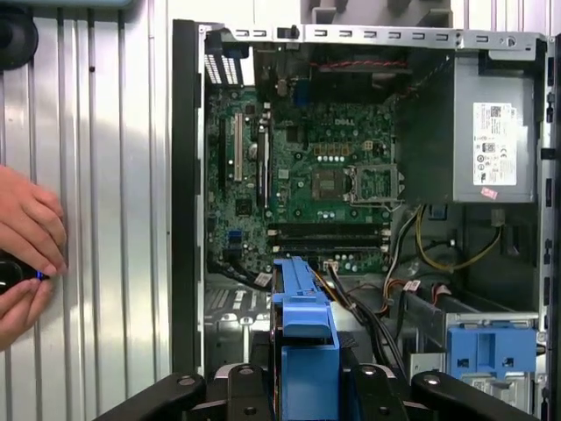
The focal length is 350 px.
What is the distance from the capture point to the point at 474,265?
0.44m

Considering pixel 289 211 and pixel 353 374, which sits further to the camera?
pixel 289 211

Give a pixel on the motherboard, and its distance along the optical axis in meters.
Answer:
(324, 175), 0.462 meters

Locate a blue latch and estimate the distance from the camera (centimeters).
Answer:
[491,346], 31.8 centimeters

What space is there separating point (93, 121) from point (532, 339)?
56.6cm

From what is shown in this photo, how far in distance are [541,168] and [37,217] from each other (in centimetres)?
56.1

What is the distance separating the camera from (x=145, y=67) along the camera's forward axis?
472mm

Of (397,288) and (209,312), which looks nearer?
(209,312)

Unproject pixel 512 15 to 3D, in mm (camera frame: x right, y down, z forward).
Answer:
(334, -284, 490)

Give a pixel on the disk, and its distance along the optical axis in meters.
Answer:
[306, 325], 0.126 meters

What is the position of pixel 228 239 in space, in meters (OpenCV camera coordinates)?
(-0.065, 0.033, 0.455)

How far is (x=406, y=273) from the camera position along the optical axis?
1.561ft

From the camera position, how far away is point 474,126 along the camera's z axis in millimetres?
326

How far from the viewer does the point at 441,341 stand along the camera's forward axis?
0.33 metres

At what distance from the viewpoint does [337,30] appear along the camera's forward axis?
304 mm

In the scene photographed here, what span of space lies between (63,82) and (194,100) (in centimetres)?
28.6

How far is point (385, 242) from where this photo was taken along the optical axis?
0.46m

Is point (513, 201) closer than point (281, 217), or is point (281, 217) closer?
point (513, 201)

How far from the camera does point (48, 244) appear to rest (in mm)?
438

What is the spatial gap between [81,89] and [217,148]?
207mm
